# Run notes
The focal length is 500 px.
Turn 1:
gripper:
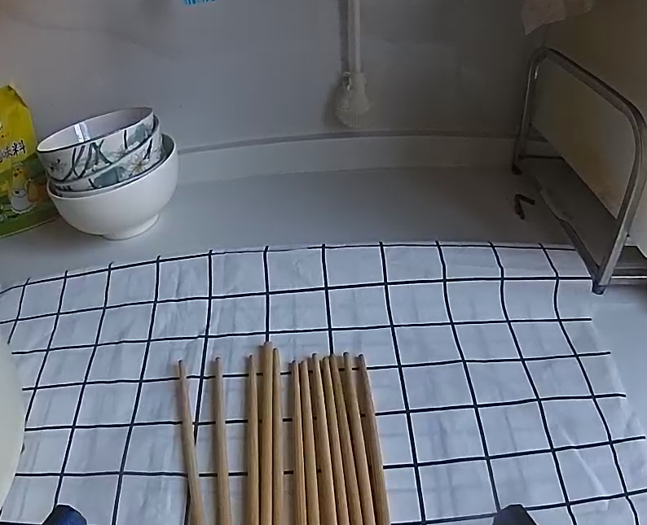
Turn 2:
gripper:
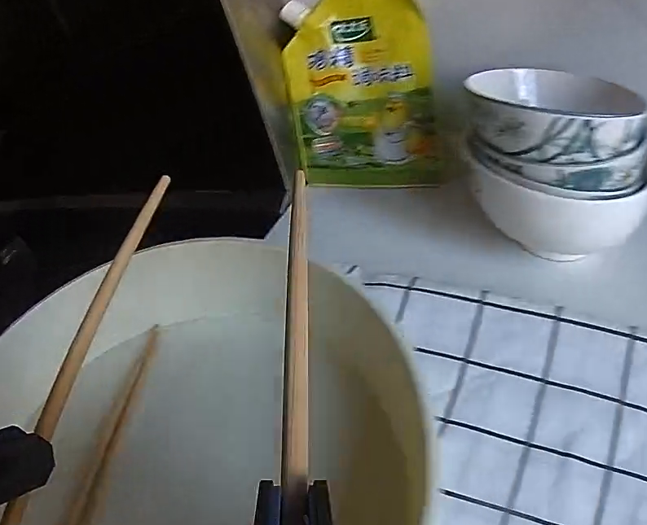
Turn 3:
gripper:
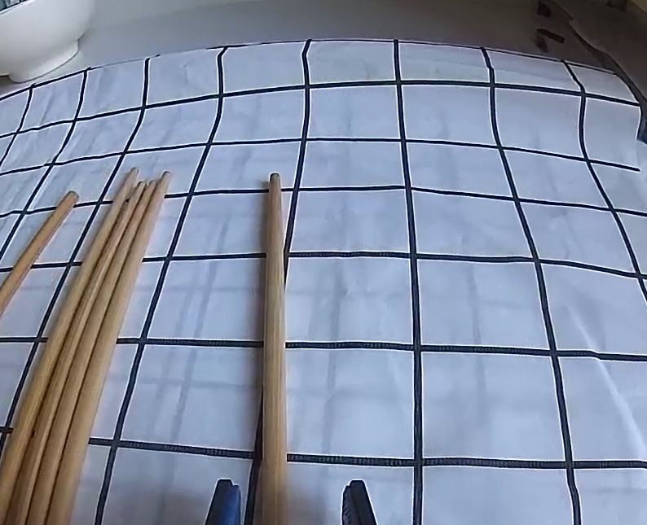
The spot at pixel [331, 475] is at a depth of 133 millimeters.
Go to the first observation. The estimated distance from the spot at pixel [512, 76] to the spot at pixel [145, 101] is 401 millimeters.
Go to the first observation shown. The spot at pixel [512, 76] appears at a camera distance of 516 millimeters.
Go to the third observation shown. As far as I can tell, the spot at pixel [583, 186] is 214 millimeters from the camera.
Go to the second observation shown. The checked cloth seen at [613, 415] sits 232 millimeters from the camera.
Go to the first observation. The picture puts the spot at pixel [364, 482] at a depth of 277 millimeters.
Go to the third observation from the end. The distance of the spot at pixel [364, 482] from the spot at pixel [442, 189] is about 356 millimeters.
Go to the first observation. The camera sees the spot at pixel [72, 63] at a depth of 470 millimeters.
